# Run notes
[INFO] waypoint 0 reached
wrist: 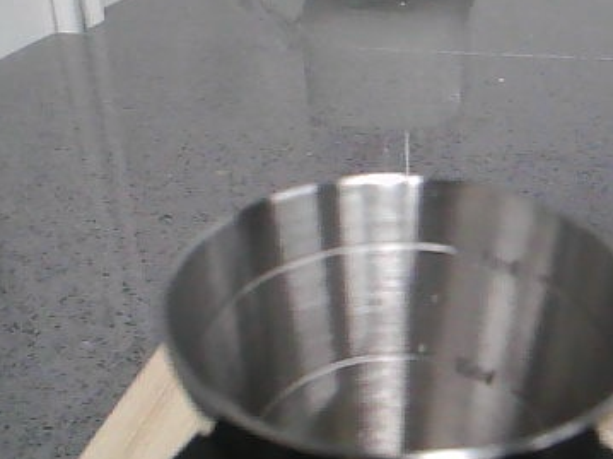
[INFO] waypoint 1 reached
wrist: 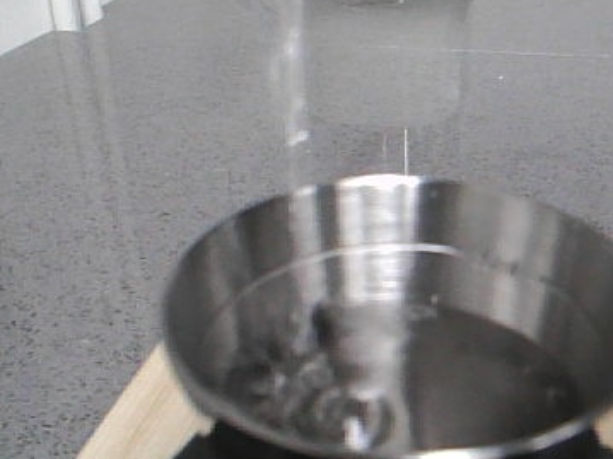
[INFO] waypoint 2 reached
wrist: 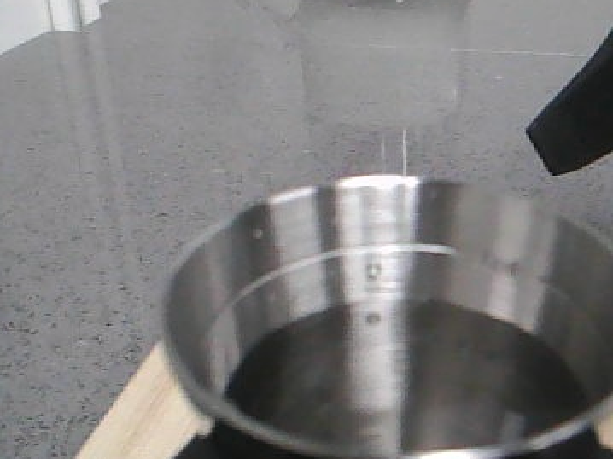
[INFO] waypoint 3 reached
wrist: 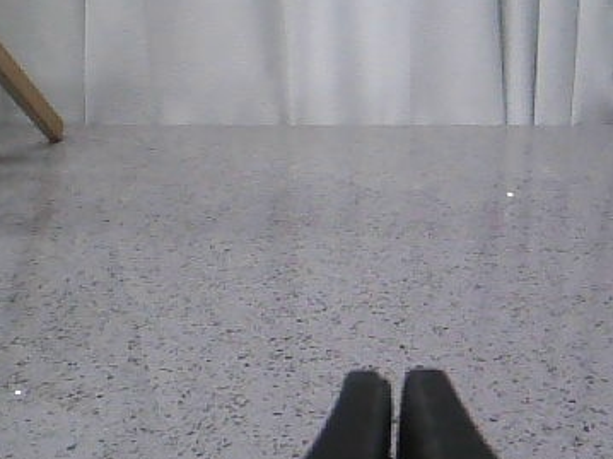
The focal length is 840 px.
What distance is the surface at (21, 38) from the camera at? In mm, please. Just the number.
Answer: 764
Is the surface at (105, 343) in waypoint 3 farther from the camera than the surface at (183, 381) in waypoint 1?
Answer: Yes.
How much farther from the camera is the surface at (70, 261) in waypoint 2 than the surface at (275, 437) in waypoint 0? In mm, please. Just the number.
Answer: 369
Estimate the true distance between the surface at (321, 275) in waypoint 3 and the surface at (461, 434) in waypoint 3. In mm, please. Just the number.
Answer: 349
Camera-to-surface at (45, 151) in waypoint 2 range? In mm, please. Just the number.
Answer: 572
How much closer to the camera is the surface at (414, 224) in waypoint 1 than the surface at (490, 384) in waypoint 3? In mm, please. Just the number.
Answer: 219
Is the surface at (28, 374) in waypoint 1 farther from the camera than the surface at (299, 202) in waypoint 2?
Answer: Yes.
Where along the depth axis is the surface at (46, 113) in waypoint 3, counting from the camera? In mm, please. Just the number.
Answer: 700
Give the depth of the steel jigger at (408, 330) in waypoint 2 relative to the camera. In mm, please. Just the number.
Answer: 120
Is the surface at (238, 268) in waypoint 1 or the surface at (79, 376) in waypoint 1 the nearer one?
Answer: surface at (238, 268) in waypoint 1
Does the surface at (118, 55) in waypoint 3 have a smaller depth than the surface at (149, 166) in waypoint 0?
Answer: No.
